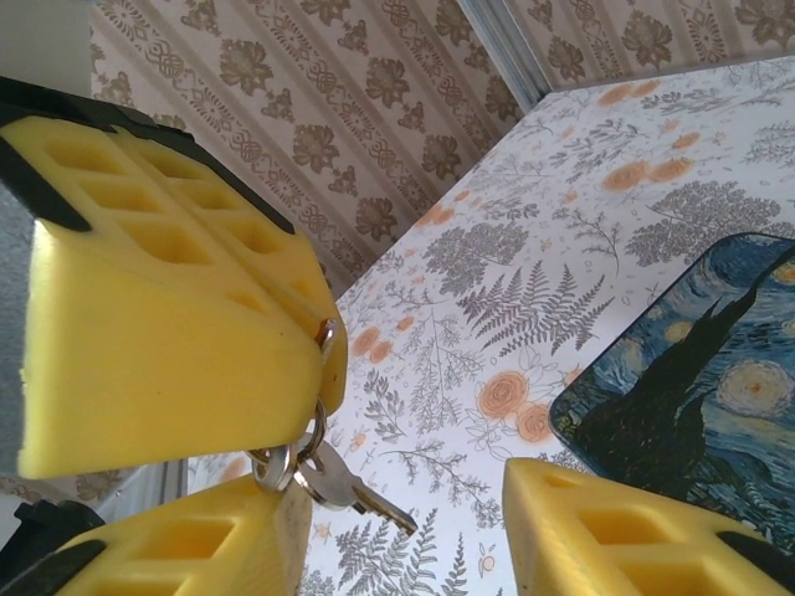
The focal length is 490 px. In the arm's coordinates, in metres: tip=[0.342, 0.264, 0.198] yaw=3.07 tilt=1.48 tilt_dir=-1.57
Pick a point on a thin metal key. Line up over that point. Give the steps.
Thin metal key: at (324, 474)
Going straight down, the gripper lands at: (407, 482)
Error right in the picture: about -0.006 m
Error up in the picture: about -0.005 m
Picture right, in the arm's axes = (cos(yaw), sin(yaw)) = (cos(3.07), sin(3.07)) = (-0.997, 0.072)
Picture up, in the arm's axes = (-sin(yaw), cos(yaw)) = (-0.072, -0.997)
Move = error right * picture right + error up * picture up = -0.006 * (-0.997, 0.072) + (-0.005) * (-0.072, -0.997) = (0.006, 0.005) m
New position = tip + move = (0.342, 0.264) + (0.006, 0.005) = (0.348, 0.269) m
Distance to move = sqrt(0.006^2 + 0.005^2) = 0.008 m
Lined up to begin with (within 0.02 m)? 0.008 < 0.02, so yes
